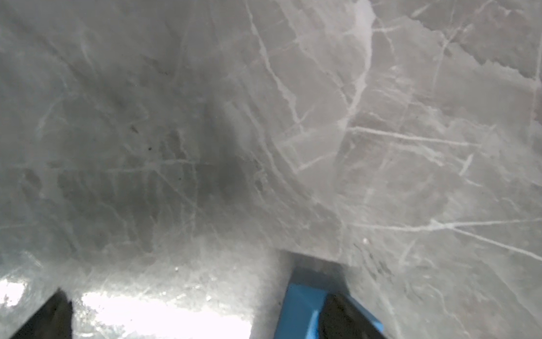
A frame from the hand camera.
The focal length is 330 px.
1. Tell me the distance from the camera to pixel (370, 170). A rough figure will do. Spell it out.
fifteen centimetres
2. I want to know how far pixel (59, 80) is from the camera. A rough figure will do. Spell it out.
ten centimetres
3. Pixel (493, 132): less than 10 centimetres from camera? (yes/no)
no
4. Checking: how far is pixel (533, 227) from my camera right now? A rough figure will do. Spell it out.
twenty centimetres
5. How far is pixel (285, 103) from me, looking through this camera? A rough figure will do. Spell it out.
thirteen centimetres
